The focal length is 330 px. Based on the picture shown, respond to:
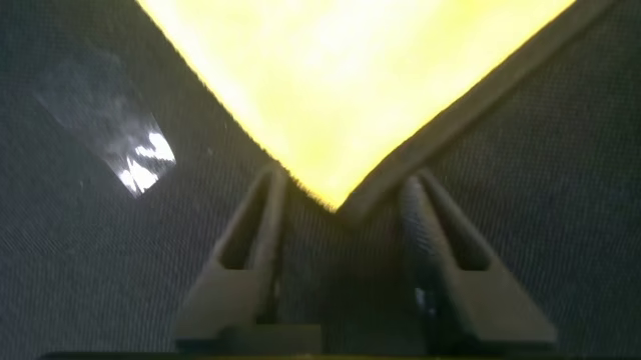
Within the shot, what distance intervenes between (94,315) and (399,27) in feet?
0.536

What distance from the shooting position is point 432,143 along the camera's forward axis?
0.392 feet

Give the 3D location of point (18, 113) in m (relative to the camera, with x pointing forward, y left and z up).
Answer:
(0.125, 0.117, 0.027)

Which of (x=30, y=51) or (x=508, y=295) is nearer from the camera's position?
(x=508, y=295)

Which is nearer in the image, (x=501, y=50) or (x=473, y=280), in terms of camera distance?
(x=473, y=280)

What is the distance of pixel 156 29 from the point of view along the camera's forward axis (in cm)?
12.3

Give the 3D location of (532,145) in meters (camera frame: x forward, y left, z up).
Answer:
(0.124, -0.082, 0.015)

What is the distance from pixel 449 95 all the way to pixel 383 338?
98 millimetres

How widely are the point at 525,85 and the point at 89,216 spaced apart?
177mm

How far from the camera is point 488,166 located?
4.89 inches

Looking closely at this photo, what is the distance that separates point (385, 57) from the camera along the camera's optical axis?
0.117 meters

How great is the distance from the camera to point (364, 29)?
117 millimetres

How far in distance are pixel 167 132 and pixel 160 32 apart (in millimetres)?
38

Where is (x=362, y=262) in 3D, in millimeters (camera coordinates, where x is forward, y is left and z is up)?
(129, -17, -31)

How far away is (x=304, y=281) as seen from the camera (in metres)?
0.129

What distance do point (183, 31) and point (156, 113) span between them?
0.032 m

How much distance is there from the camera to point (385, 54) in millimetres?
117

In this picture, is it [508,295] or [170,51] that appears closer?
[508,295]

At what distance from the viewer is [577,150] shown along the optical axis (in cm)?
12.3

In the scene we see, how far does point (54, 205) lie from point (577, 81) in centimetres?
20.9

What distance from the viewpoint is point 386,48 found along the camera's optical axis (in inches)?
4.62
